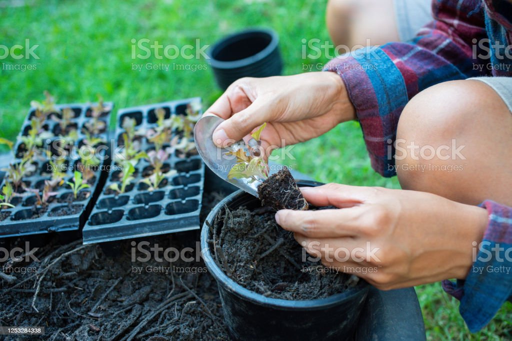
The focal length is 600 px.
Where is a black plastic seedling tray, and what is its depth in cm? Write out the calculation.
Location: (143, 200)
Edges: (123, 238), (196, 98)
Apparent size = sqrt((196 - 123)^2 + (238 - 98)^2) = 158 px
Physical size ≈ 23.0 cm
Distance = focal length * physical size / apparent size = 600 * 23.0 / 158 = 87.3 cm
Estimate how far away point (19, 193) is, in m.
0.90
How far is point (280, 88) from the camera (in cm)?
77.7
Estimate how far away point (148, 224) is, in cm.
79.9
